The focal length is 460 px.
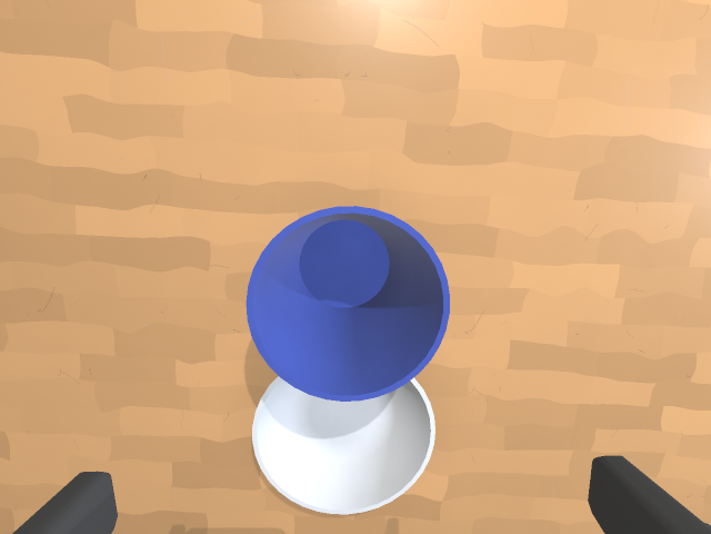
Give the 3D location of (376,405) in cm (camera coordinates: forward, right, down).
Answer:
(31.5, 1.4, 9.5)

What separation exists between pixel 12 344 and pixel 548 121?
1.208ft

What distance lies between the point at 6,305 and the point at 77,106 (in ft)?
0.44

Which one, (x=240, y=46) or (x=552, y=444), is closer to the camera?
(x=240, y=46)

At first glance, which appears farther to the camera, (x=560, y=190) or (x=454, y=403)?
(x=454, y=403)

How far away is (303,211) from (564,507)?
29.2cm

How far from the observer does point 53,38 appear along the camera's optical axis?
26.0 centimetres

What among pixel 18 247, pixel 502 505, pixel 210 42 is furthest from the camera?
pixel 502 505

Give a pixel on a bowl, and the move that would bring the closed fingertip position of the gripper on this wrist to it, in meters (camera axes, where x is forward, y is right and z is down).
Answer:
[342,446], offset (0.217, -0.009, 0.075)

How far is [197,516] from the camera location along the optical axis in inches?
13.08

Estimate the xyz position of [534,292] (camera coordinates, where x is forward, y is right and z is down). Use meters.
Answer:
(0.307, 0.120, 0.017)

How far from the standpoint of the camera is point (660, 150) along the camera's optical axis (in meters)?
0.29

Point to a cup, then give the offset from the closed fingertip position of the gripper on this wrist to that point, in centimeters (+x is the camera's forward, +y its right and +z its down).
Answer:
(348, 304), offset (19.4, -0.4, -2.6)

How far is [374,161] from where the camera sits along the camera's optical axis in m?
0.28

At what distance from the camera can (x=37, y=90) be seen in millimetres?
266

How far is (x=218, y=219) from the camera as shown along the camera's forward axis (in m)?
0.29

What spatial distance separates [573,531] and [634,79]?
12.69 inches

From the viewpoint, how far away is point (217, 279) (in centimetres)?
29.5

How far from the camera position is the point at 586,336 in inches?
12.41
